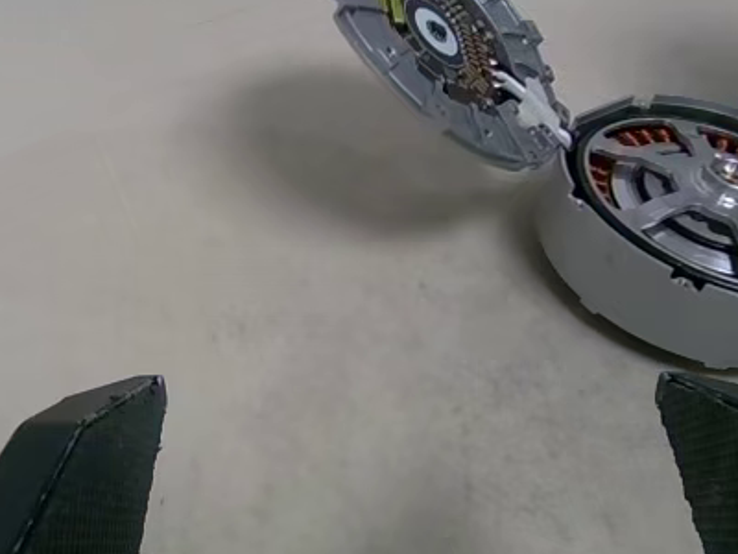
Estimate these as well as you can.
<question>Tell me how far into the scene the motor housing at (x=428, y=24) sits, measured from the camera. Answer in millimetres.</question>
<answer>206</answer>
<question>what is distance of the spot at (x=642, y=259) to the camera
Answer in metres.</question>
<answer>0.185</answer>
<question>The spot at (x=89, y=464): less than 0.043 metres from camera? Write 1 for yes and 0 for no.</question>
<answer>0</answer>
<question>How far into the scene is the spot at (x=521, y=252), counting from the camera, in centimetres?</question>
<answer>21.8</answer>
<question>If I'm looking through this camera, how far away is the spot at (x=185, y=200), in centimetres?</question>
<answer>21.3</answer>
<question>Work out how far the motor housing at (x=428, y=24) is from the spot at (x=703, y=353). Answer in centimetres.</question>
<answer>11.5</answer>
